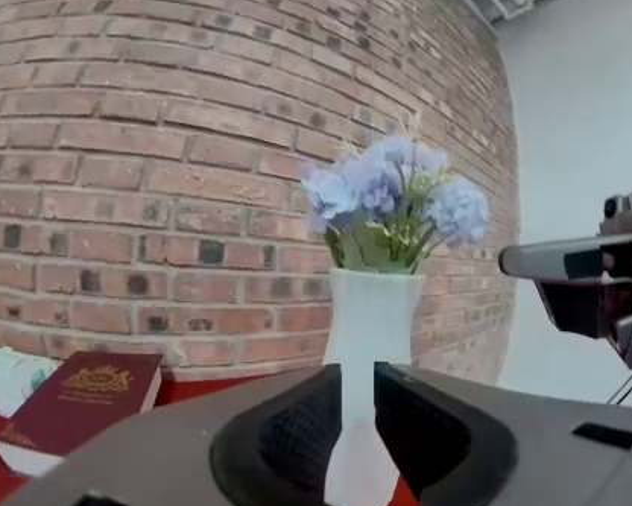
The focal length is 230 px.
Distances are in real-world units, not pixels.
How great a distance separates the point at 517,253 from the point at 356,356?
14.4cm

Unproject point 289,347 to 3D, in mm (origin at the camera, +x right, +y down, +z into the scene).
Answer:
(-56, 188, 443)

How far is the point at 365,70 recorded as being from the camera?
48.4cm

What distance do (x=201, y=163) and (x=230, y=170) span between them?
0.050m

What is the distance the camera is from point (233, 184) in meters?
0.389

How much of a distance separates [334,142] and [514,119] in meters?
1.251

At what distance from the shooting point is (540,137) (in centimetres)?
78.9

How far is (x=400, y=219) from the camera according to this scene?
0.133m

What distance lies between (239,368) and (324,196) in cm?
39.4

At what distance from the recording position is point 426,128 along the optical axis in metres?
0.578

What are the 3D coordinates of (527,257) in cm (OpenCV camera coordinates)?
(15.2, 0.3, 12.4)

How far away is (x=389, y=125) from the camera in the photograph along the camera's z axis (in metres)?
0.522

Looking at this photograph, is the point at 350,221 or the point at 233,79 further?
the point at 233,79

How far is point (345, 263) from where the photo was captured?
0.525 feet

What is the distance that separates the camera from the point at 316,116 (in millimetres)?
443

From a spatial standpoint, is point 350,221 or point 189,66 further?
point 189,66

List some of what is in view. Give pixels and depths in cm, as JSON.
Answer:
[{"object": "vase", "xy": [372, 312], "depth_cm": 14.7}]
